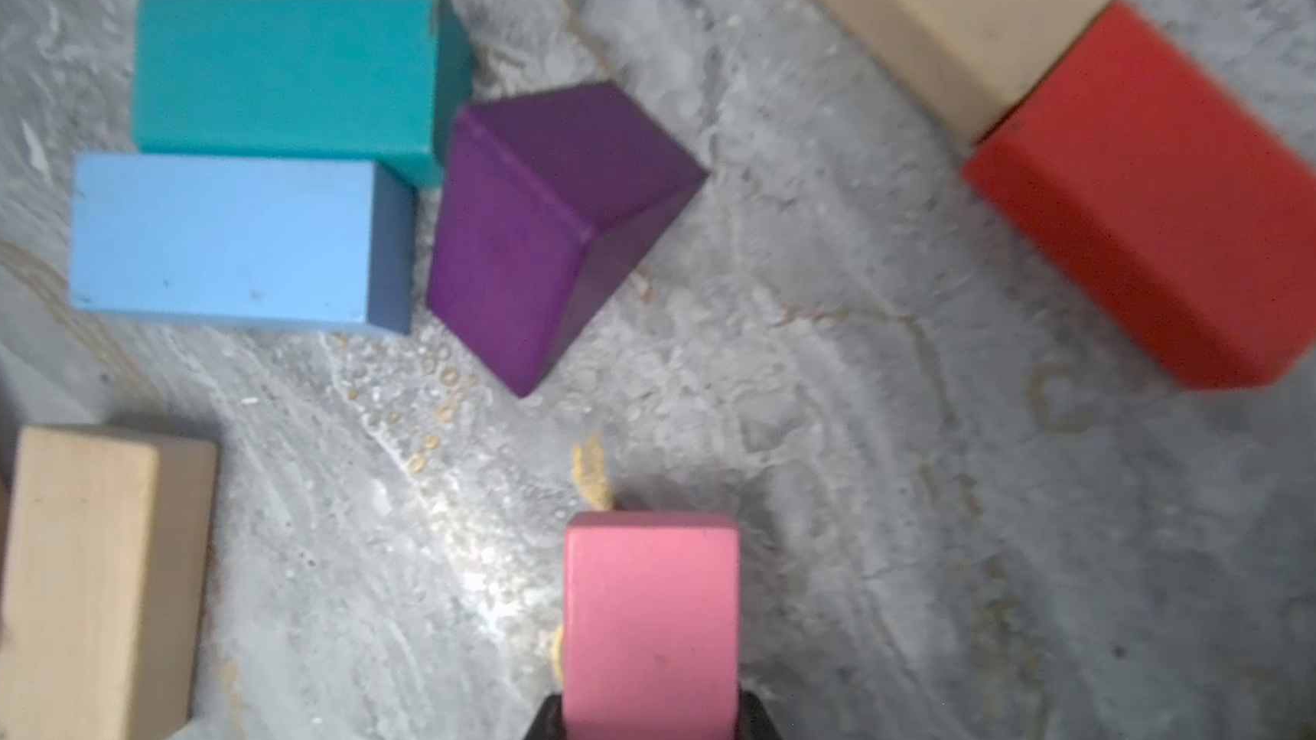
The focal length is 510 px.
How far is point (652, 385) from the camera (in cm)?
10.6
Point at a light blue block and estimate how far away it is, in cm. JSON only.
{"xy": [241, 242], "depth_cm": 9.5}
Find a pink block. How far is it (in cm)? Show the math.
Position in the image: (649, 565)
Edge pixels: (563, 706), (737, 707)
Span in the image = √((737 - 563)² + (707 - 706)²) = 174 px
Real span ≈ 2.8 cm
Distance from the camera = focal length · real span / span in the image = 510 · 2.8 / 174 = 8.2 cm
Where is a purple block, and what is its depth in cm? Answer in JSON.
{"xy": [572, 182], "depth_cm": 8.2}
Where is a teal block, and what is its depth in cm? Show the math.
Position in the image: (266, 73)
Edge pixels: (136, 73), (469, 92)
Span in the image = √((469 - 136)² + (92 - 73)²) = 334 px
Real span ≈ 6.1 cm
Distance from the camera = focal length · real span / span in the image = 510 · 6.1 / 334 = 9.3 cm
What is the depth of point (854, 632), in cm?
10.5
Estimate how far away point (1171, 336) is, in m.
0.096
